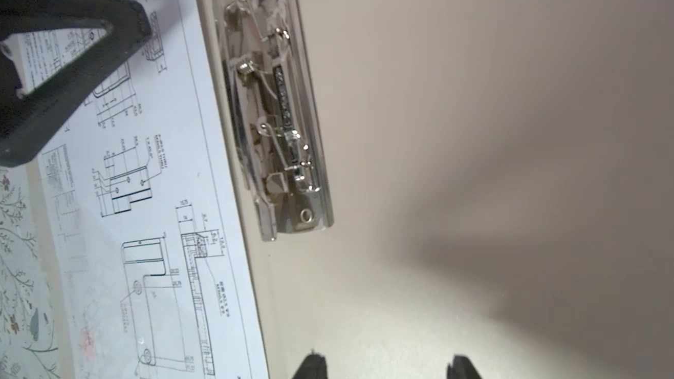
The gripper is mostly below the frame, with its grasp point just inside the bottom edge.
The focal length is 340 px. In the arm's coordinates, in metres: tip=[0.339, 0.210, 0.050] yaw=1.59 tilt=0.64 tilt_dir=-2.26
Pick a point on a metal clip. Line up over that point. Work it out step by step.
Metal clip: pixel (259, 26)
Spot straight below the gripper: (428, 324)
Offset right in the picture ≈ -0.074 m
Offset up in the picture ≈ 0.107 m
Picture right, in the arm's axes = (cos(yaw), sin(yaw)) = (cos(1.59), sin(1.59)) = (-0.019, 1.000)
Picture up, in the arm's axes = (-sin(yaw), cos(yaw)) = (-1.000, -0.019)
Move = offset right · picture right + offset up · picture up = -0.074 · (-0.019, 1.000) + 0.107 · (-1.000, -0.019) = (-0.106, -0.076) m
Goal = tip + move = (0.339, 0.210) + (-0.106, -0.076) = (0.233, 0.134) m
Length of the move = √((-0.106)² + (-0.076)²) = 0.130 m
Lined up to begin with (within 0.02 m)? 0.130 ≥ 0.02, so no
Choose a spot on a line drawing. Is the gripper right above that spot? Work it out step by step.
Line drawing: pixel (201, 242)
Spot straight below the gripper: (428, 324)
Offset right in the picture ≈ -0.123 m
Offset up in the picture ≈ 0.014 m
Picture right, in the arm's axes = (cos(yaw), sin(yaw)) = (cos(1.59), sin(1.59)) = (-0.019, 1.000)
Picture up, in the arm's axes = (-sin(yaw), cos(yaw)) = (-1.000, -0.019)
Move = offset right · picture right + offset up · picture up = -0.123 · (-0.019, 1.000) + 0.014 · (-1.000, -0.019) = (-0.012, -0.123) m
Goal = tip + move = (0.339, 0.210) + (-0.012, -0.123) = (0.327, 0.087) m
Length of the move = √((-0.012)² + (-0.123)²) = 0.124 m
Lined up (within 0.02 m)? 0.124 ≥ 0.02, so no
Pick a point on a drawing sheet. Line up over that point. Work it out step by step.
Drawing sheet: pixel (167, 344)
Spot straight below the gripper: (428, 324)
Offset right in the picture ≈ -0.163 m
Offset up in the picture ≈ -0.048 m
Picture right, in the arm's axes = (cos(yaw), sin(yaw)) = (cos(1.59), sin(1.59)) = (-0.019, 1.000)
Picture up, in the arm's axes = (-sin(yaw), cos(yaw)) = (-1.000, -0.019)
Move = offset right · picture right + offset up · picture up = -0.163 · (-0.019, 1.000) + (-0.048) · (-1.000, -0.019) = (0.051, -0.162) m
Goal = tip + move = (0.339, 0.210) + (0.051, -0.162) = (0.390, 0.048) m
Length of the move = √(0.051² + (-0.162)²) = 0.170 m
Lined up to begin with (within 0.02 m)? 0.170 ≥ 0.02, so no
